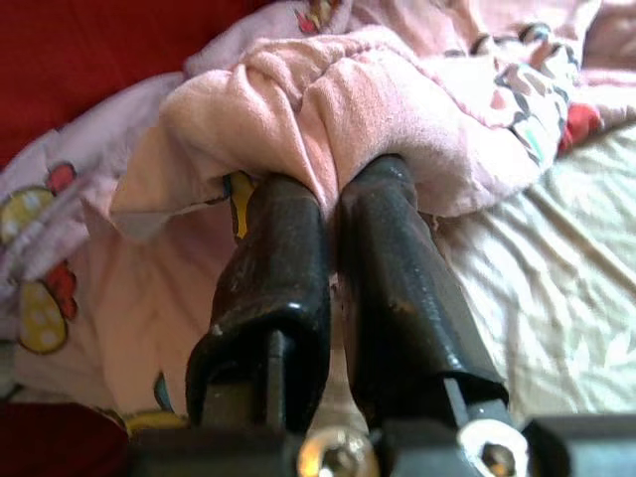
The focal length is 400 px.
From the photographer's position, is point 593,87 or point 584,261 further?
point 593,87

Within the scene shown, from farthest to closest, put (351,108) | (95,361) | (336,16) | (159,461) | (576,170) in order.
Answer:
1. (336,16)
2. (576,170)
3. (95,361)
4. (351,108)
5. (159,461)

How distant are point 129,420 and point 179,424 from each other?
4.0cm

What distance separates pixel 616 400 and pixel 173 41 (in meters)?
0.547

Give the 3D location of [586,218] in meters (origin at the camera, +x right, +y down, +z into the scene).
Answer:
(0.259, -0.017, 0.375)

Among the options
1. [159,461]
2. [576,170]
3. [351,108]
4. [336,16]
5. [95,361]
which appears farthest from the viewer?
[336,16]

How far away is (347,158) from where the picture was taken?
0.261 ft

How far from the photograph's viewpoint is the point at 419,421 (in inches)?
2.41

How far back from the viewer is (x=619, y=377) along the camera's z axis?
303 mm

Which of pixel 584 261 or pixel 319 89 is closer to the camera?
pixel 319 89

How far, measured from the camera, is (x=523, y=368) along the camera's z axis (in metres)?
0.307

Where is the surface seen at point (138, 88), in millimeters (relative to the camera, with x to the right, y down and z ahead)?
(-204, -170, 459)

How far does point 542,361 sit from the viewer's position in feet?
1.015

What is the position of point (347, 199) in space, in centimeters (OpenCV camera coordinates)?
(0.6, -0.7, 7.3)

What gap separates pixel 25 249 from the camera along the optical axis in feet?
1.247

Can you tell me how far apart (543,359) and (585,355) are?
3.5 cm

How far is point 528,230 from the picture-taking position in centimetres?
37.4

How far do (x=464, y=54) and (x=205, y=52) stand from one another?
1.025 feet

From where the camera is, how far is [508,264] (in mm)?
357

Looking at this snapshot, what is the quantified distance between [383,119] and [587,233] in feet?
1.216

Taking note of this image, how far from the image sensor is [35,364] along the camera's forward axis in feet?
1.201

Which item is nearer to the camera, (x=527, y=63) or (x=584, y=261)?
(x=584, y=261)

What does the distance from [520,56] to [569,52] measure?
48 mm
